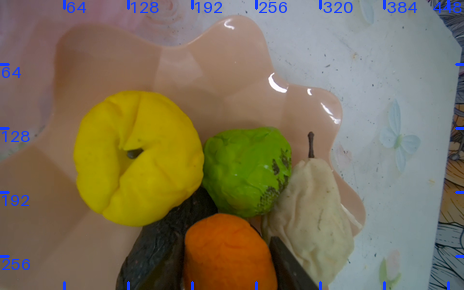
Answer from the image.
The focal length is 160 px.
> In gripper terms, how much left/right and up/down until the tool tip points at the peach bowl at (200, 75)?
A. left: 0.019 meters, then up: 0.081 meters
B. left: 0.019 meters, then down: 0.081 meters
A. left: 0.019 meters, then up: 0.081 meters
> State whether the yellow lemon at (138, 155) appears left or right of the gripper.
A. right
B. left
B. left
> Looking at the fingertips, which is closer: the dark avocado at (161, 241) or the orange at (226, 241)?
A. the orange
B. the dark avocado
A. the orange
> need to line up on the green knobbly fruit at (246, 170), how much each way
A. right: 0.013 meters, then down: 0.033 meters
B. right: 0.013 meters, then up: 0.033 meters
B. right: 0.013 meters, then up: 0.033 meters
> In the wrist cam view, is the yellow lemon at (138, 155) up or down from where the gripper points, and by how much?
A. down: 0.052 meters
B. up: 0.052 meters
B. up: 0.052 meters
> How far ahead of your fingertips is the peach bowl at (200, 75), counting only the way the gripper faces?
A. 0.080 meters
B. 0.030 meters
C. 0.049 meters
A. 0.080 meters
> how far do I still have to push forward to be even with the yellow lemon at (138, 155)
0.006 meters
